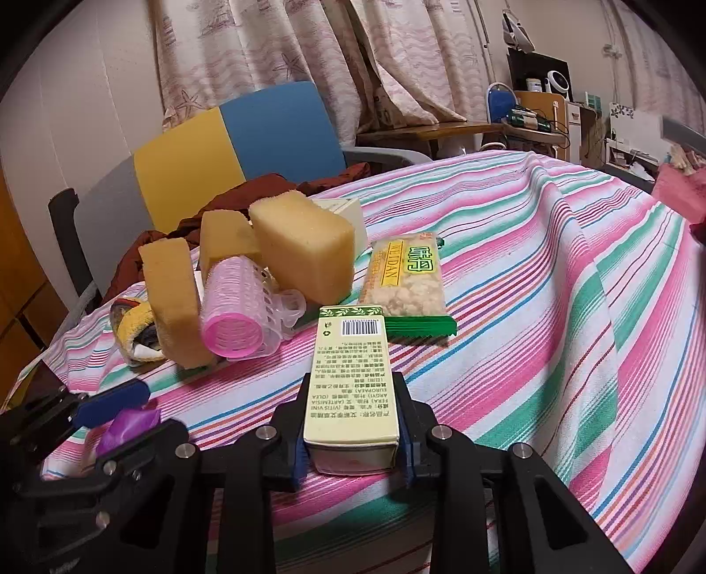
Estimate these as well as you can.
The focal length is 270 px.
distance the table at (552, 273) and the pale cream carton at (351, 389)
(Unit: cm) 15.9
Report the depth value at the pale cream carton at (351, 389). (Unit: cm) 9.1
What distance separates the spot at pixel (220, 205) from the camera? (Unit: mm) 508
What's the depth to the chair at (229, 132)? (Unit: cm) 73.9
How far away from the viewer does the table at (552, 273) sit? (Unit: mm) 149
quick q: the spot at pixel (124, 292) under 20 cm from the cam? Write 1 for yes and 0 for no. 0
